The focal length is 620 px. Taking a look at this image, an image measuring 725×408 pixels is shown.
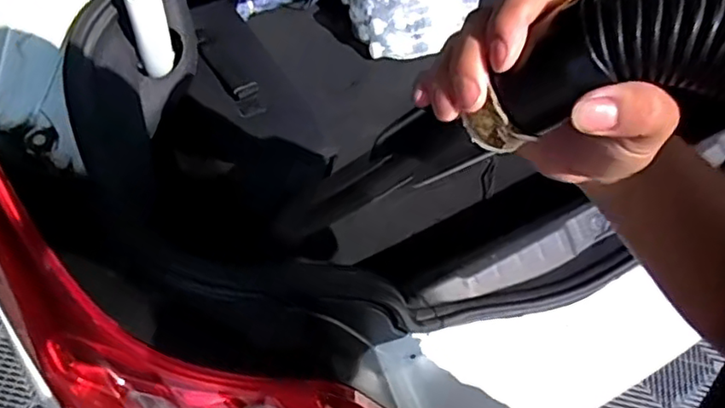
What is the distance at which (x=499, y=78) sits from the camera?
0.299 metres

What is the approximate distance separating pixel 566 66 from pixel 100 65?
51.5 centimetres

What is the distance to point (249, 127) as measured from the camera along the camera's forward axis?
2.816ft

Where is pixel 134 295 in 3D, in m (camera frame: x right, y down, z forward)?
(-0.202, 0.082, 0.542)

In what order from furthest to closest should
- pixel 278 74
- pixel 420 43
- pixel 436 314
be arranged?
pixel 420 43 > pixel 278 74 > pixel 436 314

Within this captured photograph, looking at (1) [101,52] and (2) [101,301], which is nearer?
(2) [101,301]

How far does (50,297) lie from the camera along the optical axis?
1.825 feet

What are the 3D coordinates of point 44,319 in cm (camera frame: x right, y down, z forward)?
(-28.9, 10.6, 55.5)

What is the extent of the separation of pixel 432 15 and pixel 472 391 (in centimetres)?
80.4

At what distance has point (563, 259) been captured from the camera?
95.6cm

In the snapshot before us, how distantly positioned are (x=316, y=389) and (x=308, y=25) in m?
1.061

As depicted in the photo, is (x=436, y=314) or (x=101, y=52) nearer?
(x=101, y=52)

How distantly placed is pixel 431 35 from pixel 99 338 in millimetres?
1011

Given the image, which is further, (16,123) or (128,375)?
(16,123)

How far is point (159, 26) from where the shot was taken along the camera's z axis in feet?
2.143

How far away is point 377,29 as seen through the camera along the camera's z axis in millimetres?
1291

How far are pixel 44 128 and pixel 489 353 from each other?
2.093 ft

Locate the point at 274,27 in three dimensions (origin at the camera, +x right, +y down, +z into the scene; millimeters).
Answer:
(-207, -415, 1449)

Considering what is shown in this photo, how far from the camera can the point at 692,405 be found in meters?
1.553

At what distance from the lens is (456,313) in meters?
0.857

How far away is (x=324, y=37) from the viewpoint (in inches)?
56.82

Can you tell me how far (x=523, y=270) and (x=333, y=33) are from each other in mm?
774

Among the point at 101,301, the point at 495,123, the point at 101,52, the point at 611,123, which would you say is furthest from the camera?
the point at 101,52
